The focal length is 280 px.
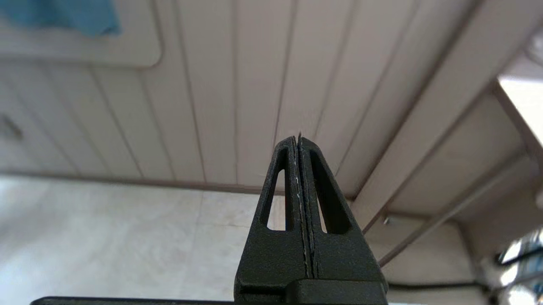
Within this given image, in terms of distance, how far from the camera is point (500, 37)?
1.452 ft

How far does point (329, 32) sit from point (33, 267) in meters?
1.073

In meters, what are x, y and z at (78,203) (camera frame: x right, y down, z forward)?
(-0.683, 0.167, 0.963)

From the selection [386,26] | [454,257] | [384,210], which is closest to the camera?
[386,26]

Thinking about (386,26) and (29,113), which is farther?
(29,113)

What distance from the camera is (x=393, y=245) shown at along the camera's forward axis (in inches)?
39.27

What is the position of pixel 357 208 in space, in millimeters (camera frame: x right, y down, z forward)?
(310, 191, 1004)

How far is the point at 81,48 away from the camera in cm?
58.9

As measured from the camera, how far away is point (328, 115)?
751 millimetres

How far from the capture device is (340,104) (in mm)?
723

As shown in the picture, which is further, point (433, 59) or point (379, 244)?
point (379, 244)

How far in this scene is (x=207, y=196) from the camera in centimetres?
103.3

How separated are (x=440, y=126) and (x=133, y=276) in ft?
3.036

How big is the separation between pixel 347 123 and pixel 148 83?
0.534 meters

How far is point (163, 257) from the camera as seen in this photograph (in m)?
0.884

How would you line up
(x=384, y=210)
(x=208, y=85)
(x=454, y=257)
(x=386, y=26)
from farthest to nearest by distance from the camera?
(x=454, y=257) > (x=384, y=210) > (x=208, y=85) > (x=386, y=26)

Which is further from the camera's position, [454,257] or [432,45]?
[454,257]

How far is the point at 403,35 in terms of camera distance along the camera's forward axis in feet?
1.886

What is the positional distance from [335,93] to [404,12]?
22.5 centimetres

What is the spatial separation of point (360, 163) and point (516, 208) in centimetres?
50.2

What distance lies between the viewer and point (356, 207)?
1.016m

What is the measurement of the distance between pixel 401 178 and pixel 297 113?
0.316 m

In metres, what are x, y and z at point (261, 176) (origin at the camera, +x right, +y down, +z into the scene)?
(-0.037, 0.075, 1.004)
